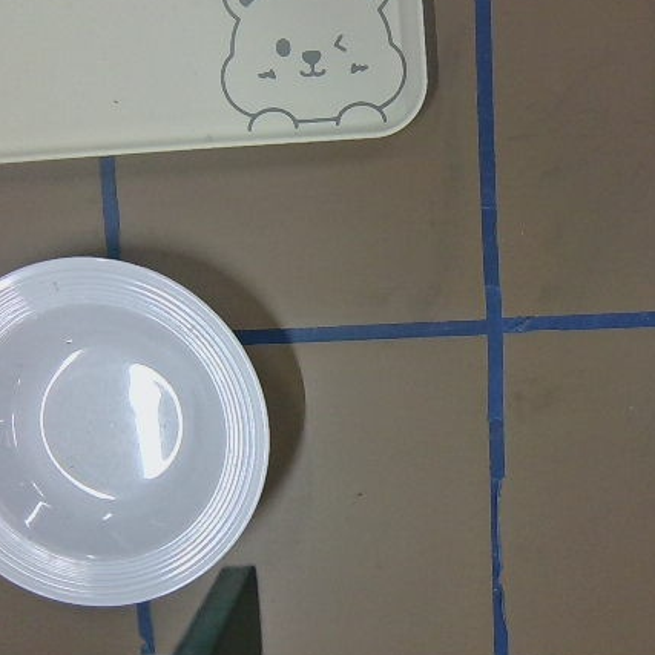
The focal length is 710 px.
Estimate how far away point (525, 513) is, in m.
0.480
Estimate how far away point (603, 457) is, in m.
0.474
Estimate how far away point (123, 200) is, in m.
0.460
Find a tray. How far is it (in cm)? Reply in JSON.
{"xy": [109, 43], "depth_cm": 44.4}
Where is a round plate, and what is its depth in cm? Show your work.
Pixel: (238, 459)
Edge pixels: (97, 258), (97, 606)
Apparent size = 606 - 258 = 348 px
Real size ~ 22.6 cm
Distance = focal length * real size / apparent size = 710 * 22.6 / 348 = 46.1 cm
